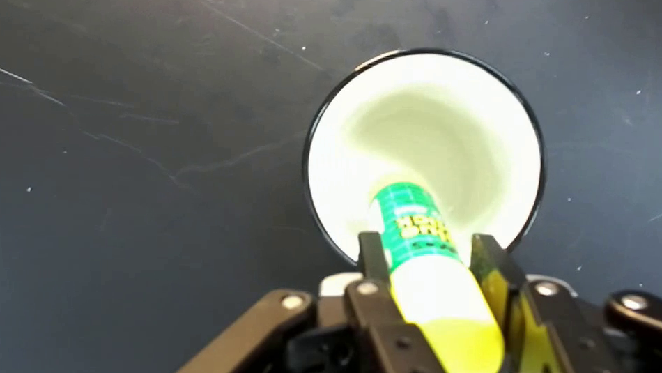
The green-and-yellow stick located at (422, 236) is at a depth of 0.158 metres.
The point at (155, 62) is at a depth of 0.300 metres.
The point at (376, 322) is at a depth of 0.106 metres.
